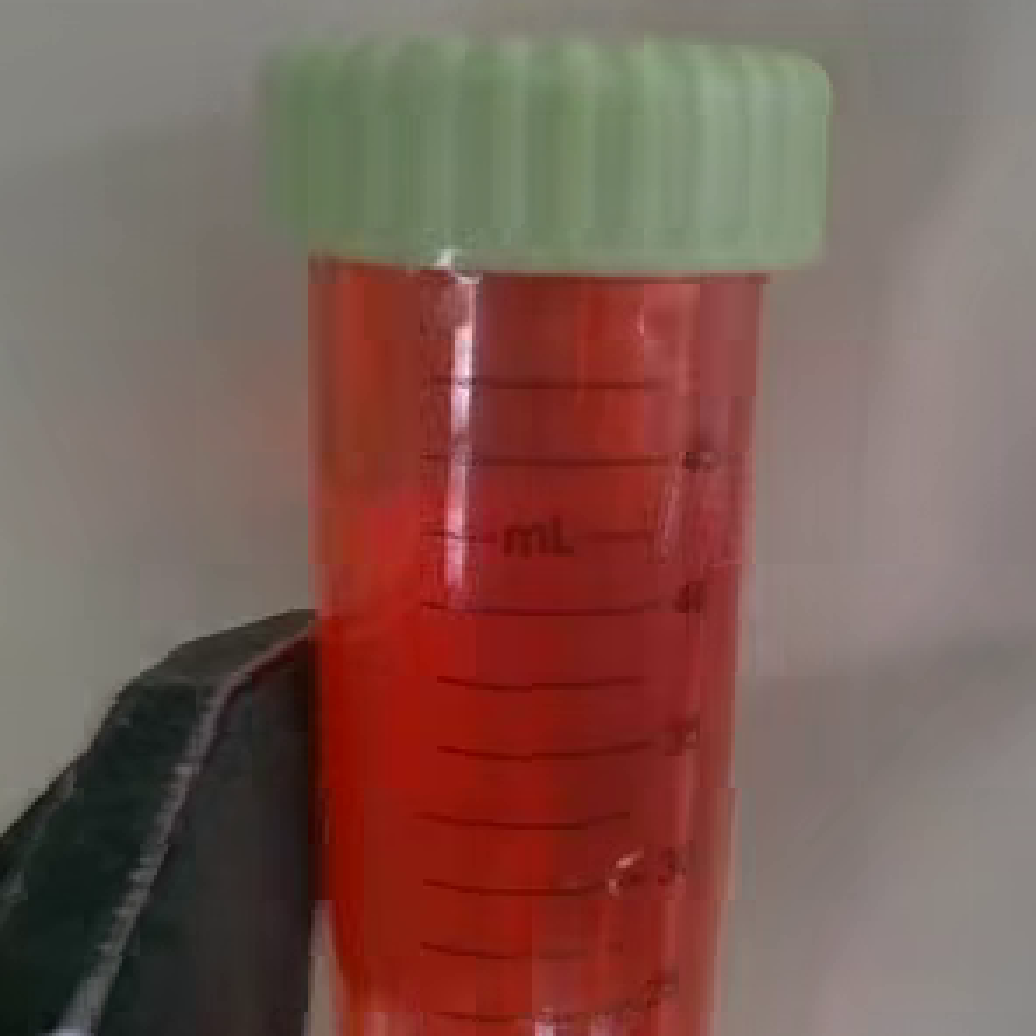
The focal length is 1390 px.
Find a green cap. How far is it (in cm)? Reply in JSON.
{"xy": [428, 155], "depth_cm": 7.7}
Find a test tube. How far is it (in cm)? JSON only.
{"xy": [547, 225], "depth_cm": 7.7}
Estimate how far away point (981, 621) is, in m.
0.115
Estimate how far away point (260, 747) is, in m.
0.085
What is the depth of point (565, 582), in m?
0.082
